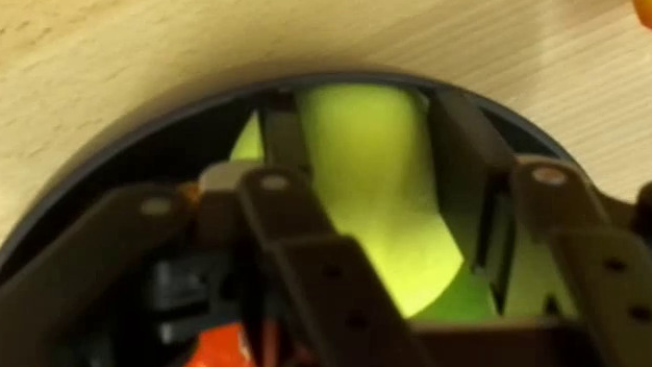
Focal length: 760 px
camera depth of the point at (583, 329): 95 mm
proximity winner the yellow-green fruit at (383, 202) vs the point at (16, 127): the yellow-green fruit at (383, 202)
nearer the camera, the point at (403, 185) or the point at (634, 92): the point at (403, 185)
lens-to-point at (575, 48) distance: 217 mm
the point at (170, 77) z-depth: 212 mm
